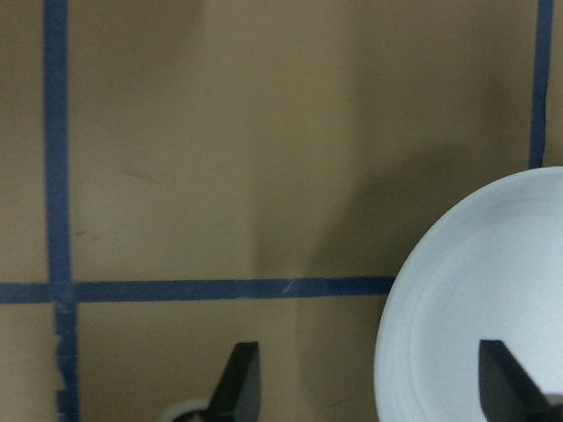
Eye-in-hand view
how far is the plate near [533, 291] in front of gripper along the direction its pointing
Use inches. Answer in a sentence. Ignoring sideways offset, the plate near [533, 291] is ahead of the fingertips along the tool axis by 4.4 in.
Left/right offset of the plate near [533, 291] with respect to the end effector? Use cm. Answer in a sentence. The lateral shift required before the jaws line up with the plate near [533, 291] is 10.2 cm right.
